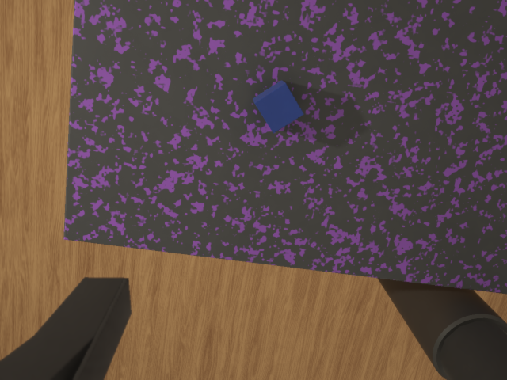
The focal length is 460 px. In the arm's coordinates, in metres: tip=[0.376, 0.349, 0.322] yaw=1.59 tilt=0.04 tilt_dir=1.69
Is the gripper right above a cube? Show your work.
Cube: at (278, 106)
Spot straight below the gripper: (256, 107)
Gap right in the picture ≈ 0.016 m
Gap up in the picture ≈ 0.006 m
Picture right, in the arm's axes = (cos(yaw), sin(yaw)) = (cos(1.59), sin(1.59)) = (-0.019, 1.000)
Picture up, in the arm's axes = (-sin(yaw), cos(yaw)) = (-1.000, -0.019)
Move = gap right × picture right + gap up × picture up = 0.016 × (-0.019, 1.000) + 0.006 × (-1.000, -0.019) = (-0.006, 0.016) m
Target = tip + move = (0.376, 0.349) + (-0.006, 0.016) = (0.370, 0.365) m
Length of the move = √((-0.006)² + 0.016²) = 0.017 m
Lined up (within 0.02 m)? 0.017 < 0.02, so yes
